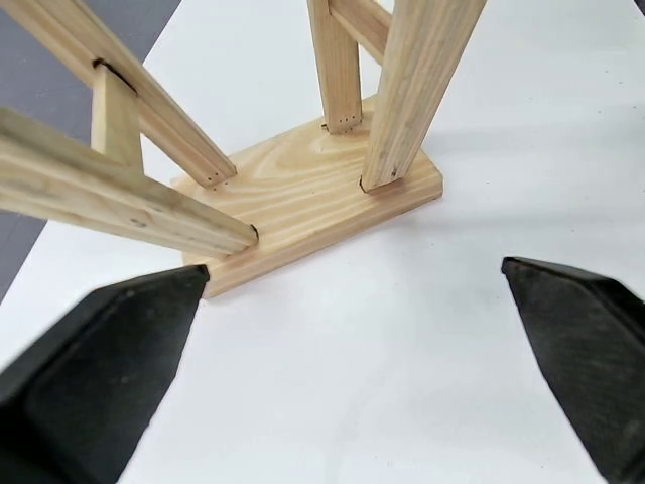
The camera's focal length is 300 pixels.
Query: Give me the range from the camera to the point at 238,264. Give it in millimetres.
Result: roughly 229mm
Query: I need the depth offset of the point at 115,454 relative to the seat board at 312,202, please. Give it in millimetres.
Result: roughly -180mm
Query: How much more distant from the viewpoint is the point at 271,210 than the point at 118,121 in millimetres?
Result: roughly 89mm
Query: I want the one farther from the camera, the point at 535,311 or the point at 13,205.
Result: the point at 13,205
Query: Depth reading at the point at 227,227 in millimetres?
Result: roughly 202mm
